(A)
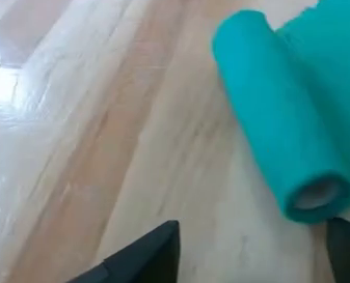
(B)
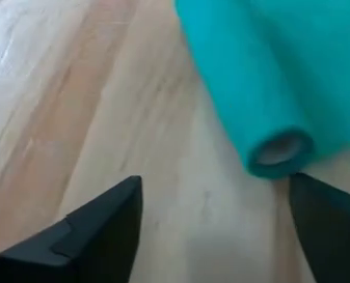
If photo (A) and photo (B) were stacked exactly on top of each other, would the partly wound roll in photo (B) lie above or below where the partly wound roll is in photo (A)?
above
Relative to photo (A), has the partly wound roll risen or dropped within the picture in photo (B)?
risen
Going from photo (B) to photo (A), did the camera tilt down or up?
up
